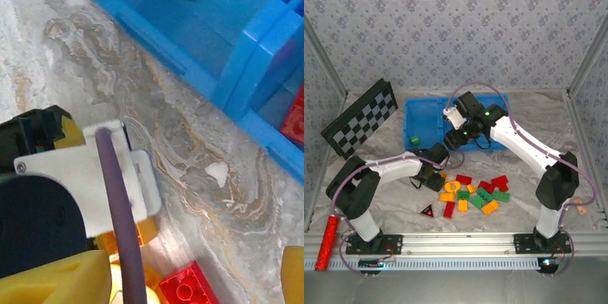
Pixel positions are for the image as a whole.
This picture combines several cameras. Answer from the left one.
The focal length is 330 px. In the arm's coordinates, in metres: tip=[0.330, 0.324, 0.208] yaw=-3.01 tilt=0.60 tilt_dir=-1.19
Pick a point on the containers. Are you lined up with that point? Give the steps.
Containers: at (275, 33)
Where the gripper would land, going straight down: (231, 211)
Offset right in the picture ≈ 0.033 m
Offset up in the picture ≈ 0.102 m
Picture right, in the arm's axes = (cos(yaw), sin(yaw)) = (cos(-3.01), sin(-3.01)) = (-0.991, -0.131)
Picture up, in the arm's axes = (-sin(yaw), cos(yaw)) = (0.131, -0.991)
Move = offset right × picture right + offset up × picture up = 0.033 × (-0.991, -0.131) + 0.102 × (0.131, -0.991) = (-0.019, -0.105) m
Target = tip + move = (0.330, 0.324) + (-0.019, -0.105) = (0.311, 0.219) m
Distance to move = √((-0.019)² + (-0.105)²) = 0.107 m
Lined up (within 0.02 m)? 0.107 ≥ 0.02, so no
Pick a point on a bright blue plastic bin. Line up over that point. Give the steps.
Bright blue plastic bin: at (259, 50)
Where the gripper would land, going straight down: (231, 211)
Offset right in the picture ≈ 0.025 m
Offset up in the picture ≈ 0.095 m
Picture right, in the arm's axes = (cos(yaw), sin(yaw)) = (cos(-3.01), sin(-3.01)) = (-0.991, -0.131)
Picture up, in the arm's axes = (-sin(yaw), cos(yaw)) = (0.131, -0.991)
Move = offset right × picture right + offset up × picture up = 0.025 × (-0.991, -0.131) + 0.095 × (0.131, -0.991) = (-0.012, -0.097) m
Target = tip + move = (0.330, 0.324) + (-0.012, -0.097) = (0.318, 0.227) m
Distance to move = √((-0.012)² + (-0.097)²) = 0.098 m
Lined up before the move (within 0.02 m)? 0.098 ≥ 0.02, so no
